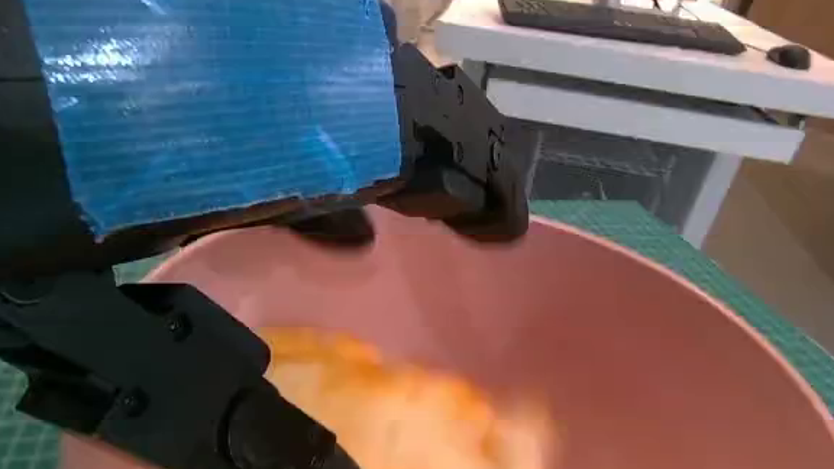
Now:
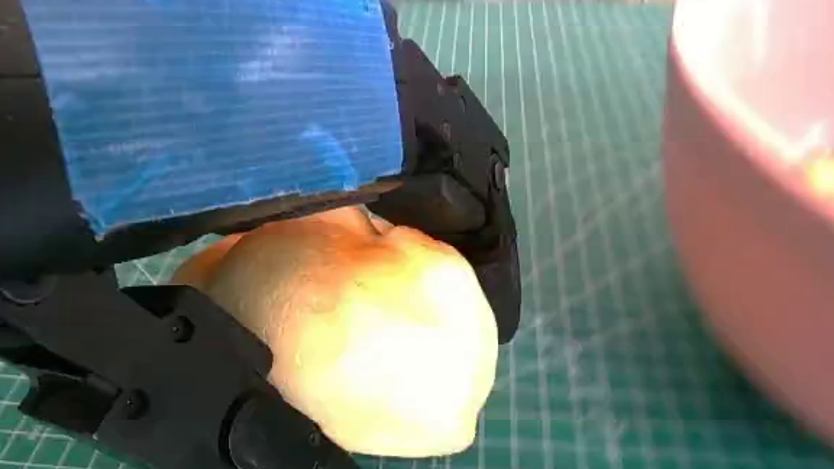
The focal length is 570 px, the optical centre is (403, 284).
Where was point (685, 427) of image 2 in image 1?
out of view
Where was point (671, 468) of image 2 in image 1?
out of view
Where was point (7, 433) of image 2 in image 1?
out of view
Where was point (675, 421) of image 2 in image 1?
out of view
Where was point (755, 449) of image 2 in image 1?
out of view
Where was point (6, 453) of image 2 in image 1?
out of view
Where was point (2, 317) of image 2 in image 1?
on the gripper
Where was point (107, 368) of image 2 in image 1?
on the gripper
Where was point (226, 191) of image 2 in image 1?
on the gripper
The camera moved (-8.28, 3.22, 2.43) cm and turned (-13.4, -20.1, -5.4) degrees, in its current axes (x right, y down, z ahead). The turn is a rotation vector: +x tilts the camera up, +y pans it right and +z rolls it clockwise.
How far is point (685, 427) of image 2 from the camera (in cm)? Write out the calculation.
In image 1: out of view, so can't triangulate
Depth by eye ≈ 17.3 cm
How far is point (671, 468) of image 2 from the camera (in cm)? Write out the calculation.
In image 1: out of view, so can't triangulate
Depth by eye ≈ 16.5 cm
